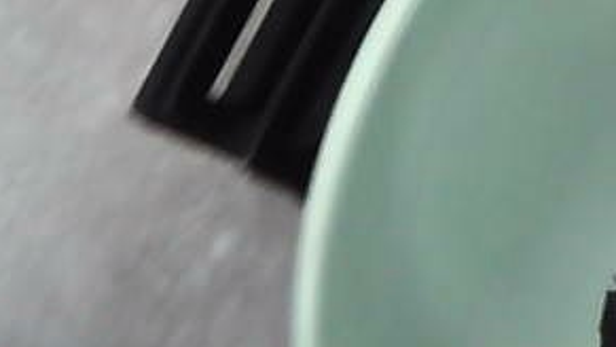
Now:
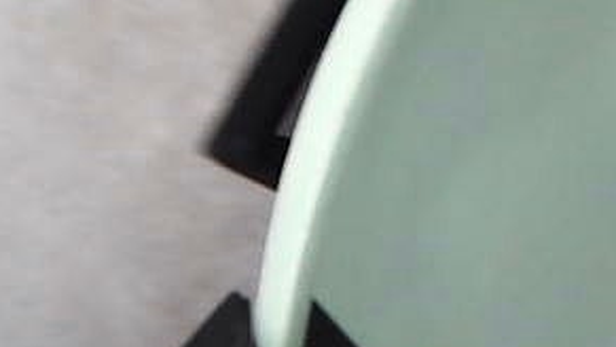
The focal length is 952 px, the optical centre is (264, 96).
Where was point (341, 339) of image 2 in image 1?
on the gripper
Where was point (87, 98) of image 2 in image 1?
[43, 71]
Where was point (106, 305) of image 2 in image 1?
[60, 275]
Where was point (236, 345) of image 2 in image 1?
on the gripper
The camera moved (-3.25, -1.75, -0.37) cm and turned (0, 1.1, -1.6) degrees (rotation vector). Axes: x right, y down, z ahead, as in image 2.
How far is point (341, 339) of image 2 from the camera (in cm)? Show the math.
Match in image 1: it moves with the camera, so can't triangulate
Estimated depth ≈ 10.6 cm
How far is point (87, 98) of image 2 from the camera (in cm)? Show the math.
Match in image 1: (43, 71)
Lens distortion: small
Corrected for the turn = (43, 71) rotated by (0, -1.1, 1.6) degrees = (24, 64)
Parallax in x = 24 - 87 = -63 px
Pixels from centre = 24 - 264 = -240 px
Depth = (focal length * move right - pixels from centre * move ahead) / parallax = (952 * (-3.25) - (-240) * (-0.37)) / (-63) = (-3094 - 88.8) / (-63) = -3182.8 / (-63) = 50.5 cm
